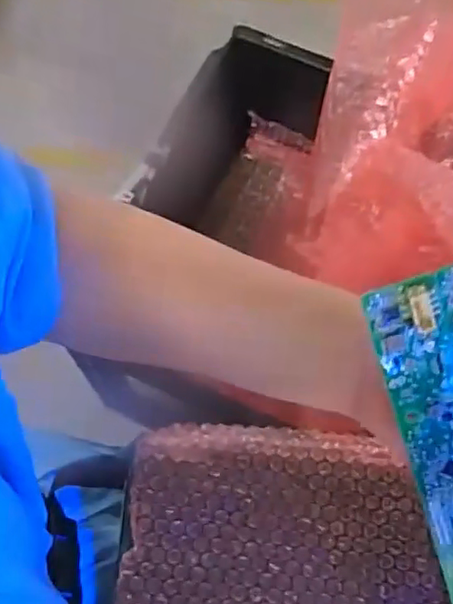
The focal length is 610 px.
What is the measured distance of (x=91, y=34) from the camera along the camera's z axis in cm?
201.3

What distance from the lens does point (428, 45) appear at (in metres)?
0.627

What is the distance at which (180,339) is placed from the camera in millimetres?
324

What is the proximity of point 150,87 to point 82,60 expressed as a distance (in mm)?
207

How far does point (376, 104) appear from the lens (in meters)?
0.634

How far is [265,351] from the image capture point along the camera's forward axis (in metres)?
0.311

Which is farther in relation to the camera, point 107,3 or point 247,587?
point 107,3

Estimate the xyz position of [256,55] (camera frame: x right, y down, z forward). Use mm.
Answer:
(35, -257, 740)

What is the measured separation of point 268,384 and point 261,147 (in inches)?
21.92

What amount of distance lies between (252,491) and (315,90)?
1.638ft

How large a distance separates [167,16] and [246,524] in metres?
1.871

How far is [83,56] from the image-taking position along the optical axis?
6.636 feet

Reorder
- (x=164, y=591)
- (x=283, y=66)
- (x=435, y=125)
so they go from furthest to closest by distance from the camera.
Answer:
(x=283, y=66) → (x=435, y=125) → (x=164, y=591)

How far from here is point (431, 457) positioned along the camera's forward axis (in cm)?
23.0

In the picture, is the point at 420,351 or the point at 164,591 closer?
the point at 420,351

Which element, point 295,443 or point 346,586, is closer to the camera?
point 346,586

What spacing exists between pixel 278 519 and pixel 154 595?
9.7 cm

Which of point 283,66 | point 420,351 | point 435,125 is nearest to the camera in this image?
point 420,351

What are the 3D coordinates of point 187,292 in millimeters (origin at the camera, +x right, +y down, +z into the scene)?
(-20, -2, 323)

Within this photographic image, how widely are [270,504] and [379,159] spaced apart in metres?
0.350

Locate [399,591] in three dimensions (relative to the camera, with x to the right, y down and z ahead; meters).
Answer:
(0.115, 0.190, 0.367)

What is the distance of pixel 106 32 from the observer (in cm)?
201.8

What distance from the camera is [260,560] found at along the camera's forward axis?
1.242ft
